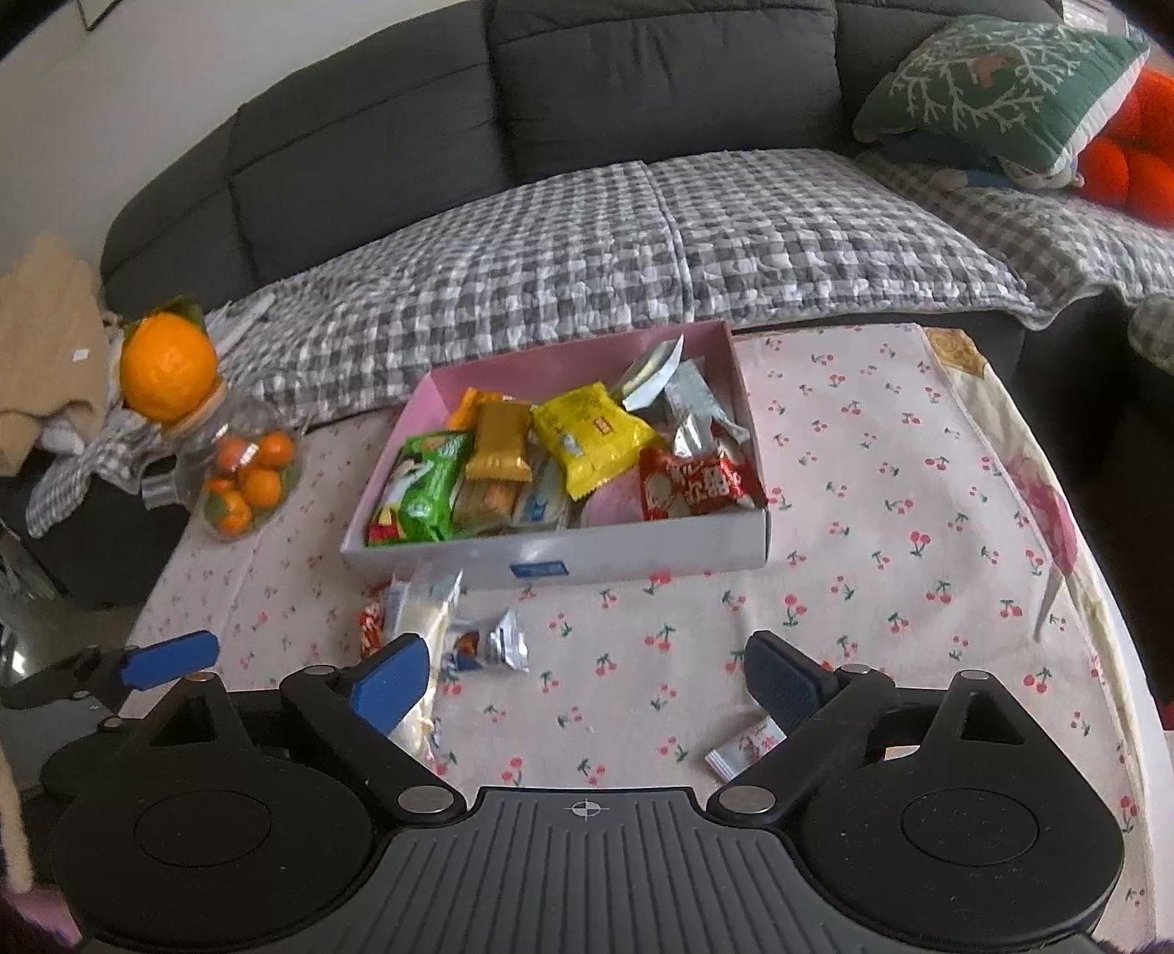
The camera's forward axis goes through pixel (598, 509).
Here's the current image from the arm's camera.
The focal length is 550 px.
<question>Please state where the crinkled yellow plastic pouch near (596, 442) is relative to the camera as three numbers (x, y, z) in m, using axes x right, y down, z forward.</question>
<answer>0.005, -0.038, 0.317</answer>
